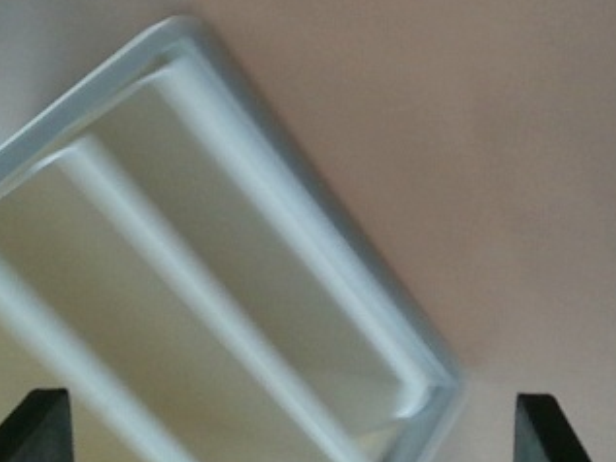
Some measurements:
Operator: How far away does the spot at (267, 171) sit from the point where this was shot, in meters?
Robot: 0.412 m.
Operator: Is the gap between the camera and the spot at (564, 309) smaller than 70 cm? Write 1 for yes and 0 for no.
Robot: 1
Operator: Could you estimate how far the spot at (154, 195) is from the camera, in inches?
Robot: 15.5 in.
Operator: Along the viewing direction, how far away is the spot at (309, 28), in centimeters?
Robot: 33.5 cm.
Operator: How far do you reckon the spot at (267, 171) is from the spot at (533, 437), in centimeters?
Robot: 28.9 cm.
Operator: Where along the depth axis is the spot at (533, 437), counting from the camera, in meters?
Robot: 0.138 m.
